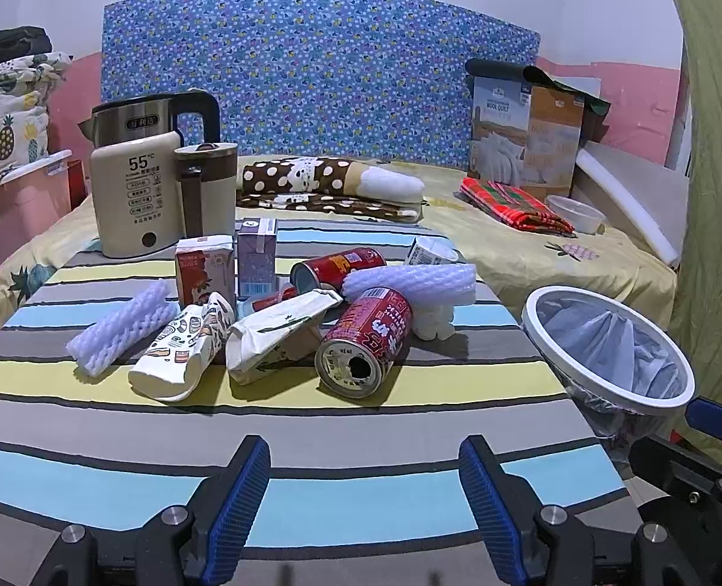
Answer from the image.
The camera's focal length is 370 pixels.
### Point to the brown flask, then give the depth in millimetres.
column 206, row 187, 423 millimetres

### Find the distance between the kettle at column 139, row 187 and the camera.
408 millimetres

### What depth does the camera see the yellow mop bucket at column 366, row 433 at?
This photo doesn't show any yellow mop bucket.

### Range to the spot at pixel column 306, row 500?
177 millimetres

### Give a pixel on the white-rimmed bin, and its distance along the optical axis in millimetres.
column 610, row 354, 448 millimetres

